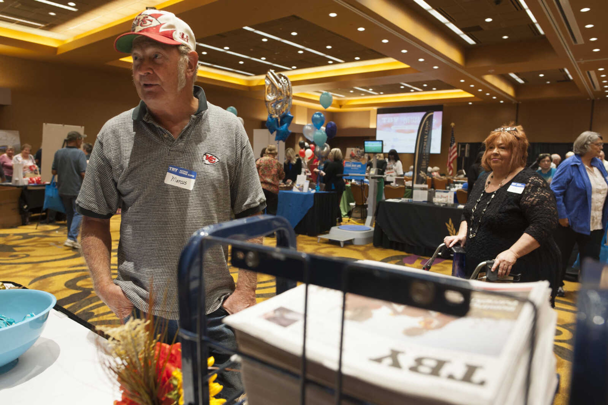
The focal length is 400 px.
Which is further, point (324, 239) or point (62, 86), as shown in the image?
point (62, 86)

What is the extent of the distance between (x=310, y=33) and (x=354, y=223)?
3.91 meters

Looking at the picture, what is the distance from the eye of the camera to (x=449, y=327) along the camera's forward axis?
1.03ft

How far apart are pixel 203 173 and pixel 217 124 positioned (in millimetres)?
160

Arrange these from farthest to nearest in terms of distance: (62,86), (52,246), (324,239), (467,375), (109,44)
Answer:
(62,86)
(109,44)
(324,239)
(52,246)
(467,375)

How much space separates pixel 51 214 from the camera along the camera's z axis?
22.4 ft

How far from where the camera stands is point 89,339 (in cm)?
95

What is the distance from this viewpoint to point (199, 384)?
0.42 meters

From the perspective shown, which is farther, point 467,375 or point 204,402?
point 204,402

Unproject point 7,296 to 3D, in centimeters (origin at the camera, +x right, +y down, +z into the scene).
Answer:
(-74, 23, 99)

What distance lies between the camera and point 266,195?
244 inches

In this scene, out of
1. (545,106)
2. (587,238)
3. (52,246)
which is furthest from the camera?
(545,106)

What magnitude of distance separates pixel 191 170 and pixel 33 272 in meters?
3.91

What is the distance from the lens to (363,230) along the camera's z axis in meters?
5.97

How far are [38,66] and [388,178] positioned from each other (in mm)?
9193

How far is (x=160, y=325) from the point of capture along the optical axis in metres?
0.92

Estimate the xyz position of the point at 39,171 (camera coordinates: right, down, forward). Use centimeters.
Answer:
(-586, -70, 877)

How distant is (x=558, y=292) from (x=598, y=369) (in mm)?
4048

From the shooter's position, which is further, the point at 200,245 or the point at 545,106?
the point at 545,106

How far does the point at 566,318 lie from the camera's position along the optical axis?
9.47ft

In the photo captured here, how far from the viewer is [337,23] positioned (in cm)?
657

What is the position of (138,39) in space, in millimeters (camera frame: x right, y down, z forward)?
(-391, -384, 937)

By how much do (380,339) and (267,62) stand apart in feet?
36.5
